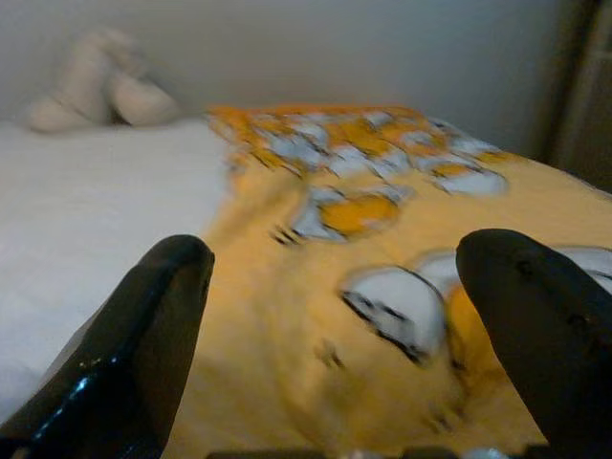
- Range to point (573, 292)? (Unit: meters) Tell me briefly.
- Around 0.068 m.
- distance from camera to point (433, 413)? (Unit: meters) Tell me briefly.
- 0.364 m.
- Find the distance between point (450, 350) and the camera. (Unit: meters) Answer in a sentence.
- Point (450, 350) sits about 0.377 m away.
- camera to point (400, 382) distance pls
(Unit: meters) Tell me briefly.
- 0.363 m or so.
